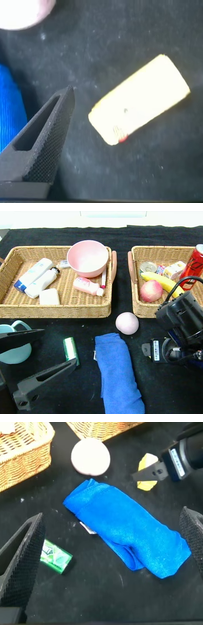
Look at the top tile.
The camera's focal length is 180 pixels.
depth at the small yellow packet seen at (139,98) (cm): 11.1
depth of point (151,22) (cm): 12.8
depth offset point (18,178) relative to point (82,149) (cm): -9.5
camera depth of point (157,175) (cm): 15.9
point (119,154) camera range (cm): 16.1
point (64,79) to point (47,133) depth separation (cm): 6.1
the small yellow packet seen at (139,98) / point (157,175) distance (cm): 8.8
